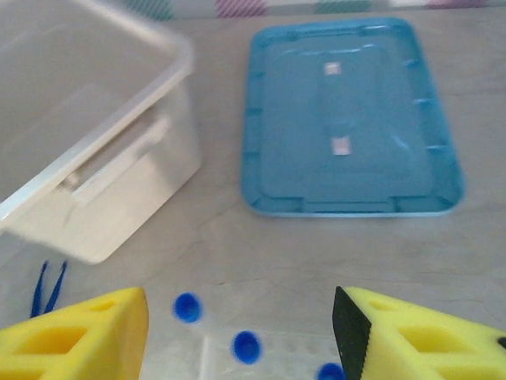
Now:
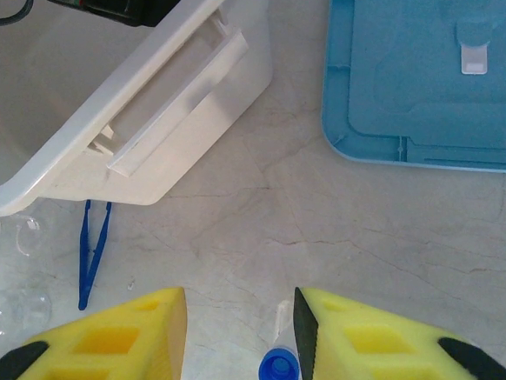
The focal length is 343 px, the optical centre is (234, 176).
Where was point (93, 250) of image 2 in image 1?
[45, 305]
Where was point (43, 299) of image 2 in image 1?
out of view
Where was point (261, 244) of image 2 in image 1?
[195, 287]
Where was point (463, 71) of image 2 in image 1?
[335, 153]
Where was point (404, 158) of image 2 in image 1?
[301, 211]
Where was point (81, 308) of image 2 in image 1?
hidden
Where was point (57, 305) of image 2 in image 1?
hidden
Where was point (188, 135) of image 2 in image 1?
[136, 195]
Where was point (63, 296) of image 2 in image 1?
hidden
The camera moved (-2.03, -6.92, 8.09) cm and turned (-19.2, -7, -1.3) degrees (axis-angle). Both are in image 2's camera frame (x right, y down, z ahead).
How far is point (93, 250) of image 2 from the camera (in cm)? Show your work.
Match in image 1: (45, 305)
Lens distortion: small
Corrected for the turn = (45, 305) rotated by (19.2, 7, 1.3) degrees = (105, 178)
Disparity in y = 178 - 250 = -72 px
Pixels from centre = 178 - 176 = 2 px
Depth = (focal length * move down - pixels from centre * move ahead) / disparity = (343 * (-6.92) - 2 * 8.09) / (-72) = (-2373.56 - 16.18) / (-72) = -2389.74 / (-72) = 33.2 cm
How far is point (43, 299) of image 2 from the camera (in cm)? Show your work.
Match in image 1: out of view, so can't triangulate
Depth by eye ≈ 34.4 cm
